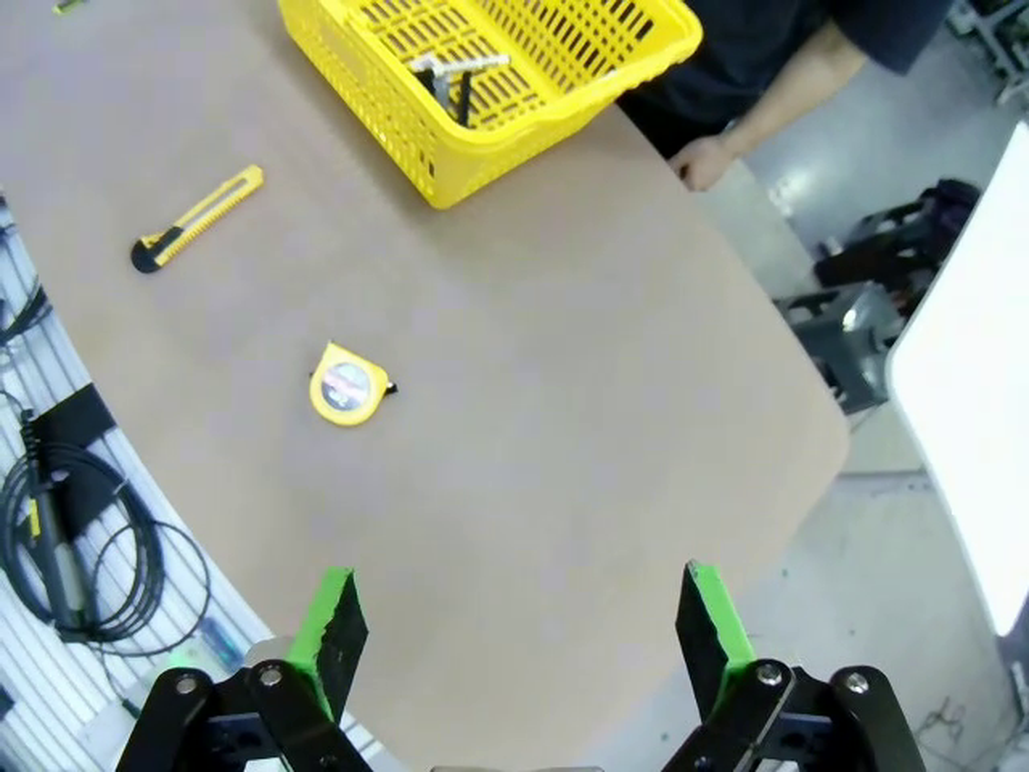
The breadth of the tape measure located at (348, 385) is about 2.3 inches.
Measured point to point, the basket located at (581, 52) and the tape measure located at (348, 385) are 15.1 inches apart.
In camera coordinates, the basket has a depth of 19.6 inches.
